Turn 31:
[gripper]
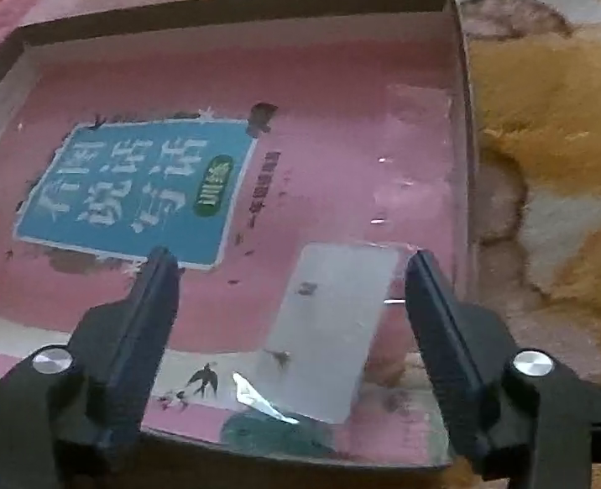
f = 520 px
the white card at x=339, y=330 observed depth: 0.17 metres.
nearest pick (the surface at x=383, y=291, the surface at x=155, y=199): The surface at x=383, y=291.
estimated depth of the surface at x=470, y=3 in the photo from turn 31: 0.28 metres.
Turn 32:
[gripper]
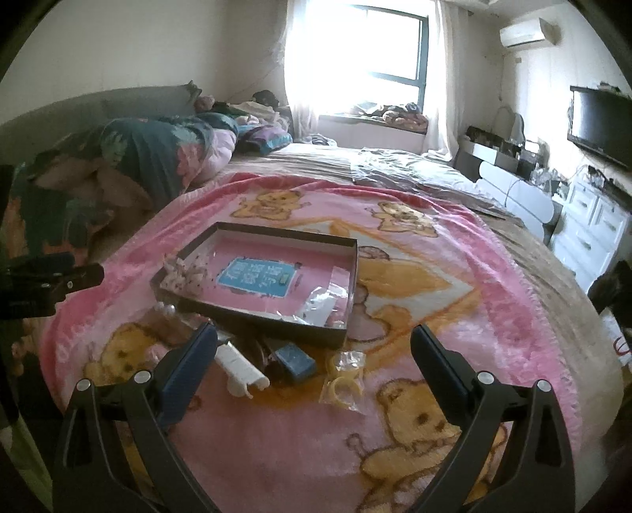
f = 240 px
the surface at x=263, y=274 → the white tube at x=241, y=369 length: 0.21 metres.
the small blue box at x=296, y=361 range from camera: 0.25 metres.
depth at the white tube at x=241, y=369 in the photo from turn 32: 0.21 metres.
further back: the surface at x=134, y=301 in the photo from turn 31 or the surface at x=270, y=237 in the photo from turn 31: The surface at x=270, y=237 in the photo from turn 31.
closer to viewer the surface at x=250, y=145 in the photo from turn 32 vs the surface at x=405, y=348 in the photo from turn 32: The surface at x=405, y=348 in the photo from turn 32.
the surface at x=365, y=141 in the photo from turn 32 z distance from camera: 2.63 metres.
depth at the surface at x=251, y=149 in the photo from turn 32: 1.28 metres.
